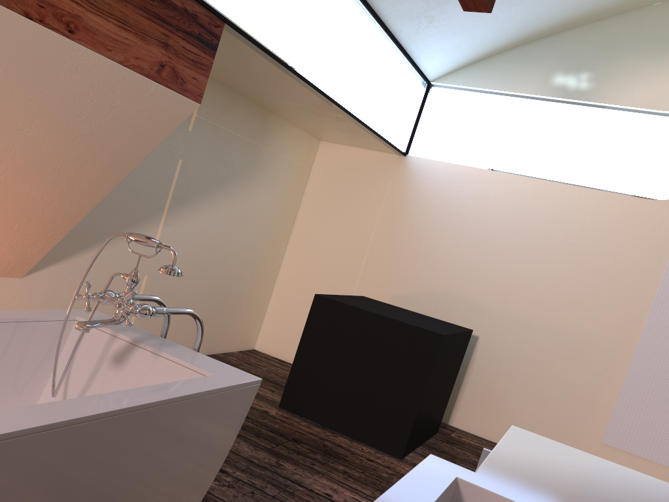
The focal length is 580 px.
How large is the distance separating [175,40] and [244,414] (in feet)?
4.87

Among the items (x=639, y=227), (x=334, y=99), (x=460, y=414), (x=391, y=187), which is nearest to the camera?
(x=334, y=99)

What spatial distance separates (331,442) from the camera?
3.37 metres

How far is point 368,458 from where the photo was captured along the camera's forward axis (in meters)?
3.29

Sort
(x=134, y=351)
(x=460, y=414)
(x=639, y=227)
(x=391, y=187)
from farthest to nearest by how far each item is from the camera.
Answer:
(x=391, y=187) > (x=460, y=414) > (x=639, y=227) > (x=134, y=351)

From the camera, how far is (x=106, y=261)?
335 centimetres

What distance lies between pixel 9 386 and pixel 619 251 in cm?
368

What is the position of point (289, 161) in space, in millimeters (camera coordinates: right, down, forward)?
(-363, -911, 4696)

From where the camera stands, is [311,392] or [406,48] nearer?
[311,392]

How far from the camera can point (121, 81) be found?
217cm

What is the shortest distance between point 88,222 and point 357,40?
1926 millimetres

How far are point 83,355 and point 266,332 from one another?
3131mm

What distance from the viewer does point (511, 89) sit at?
14.3ft

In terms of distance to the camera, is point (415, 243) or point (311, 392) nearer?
point (311, 392)

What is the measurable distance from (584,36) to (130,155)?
3389mm

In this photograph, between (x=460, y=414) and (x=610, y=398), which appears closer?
(x=610, y=398)

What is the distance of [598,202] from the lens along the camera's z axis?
4031 mm

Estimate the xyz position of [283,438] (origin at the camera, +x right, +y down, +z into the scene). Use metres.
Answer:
(-0.29, 0.92, 3.25)

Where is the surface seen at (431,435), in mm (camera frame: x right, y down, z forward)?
(662, 1102, 3952)

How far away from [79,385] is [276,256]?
3060 millimetres

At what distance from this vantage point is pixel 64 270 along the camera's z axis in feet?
10.2

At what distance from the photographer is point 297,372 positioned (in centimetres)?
370

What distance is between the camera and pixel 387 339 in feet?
11.3
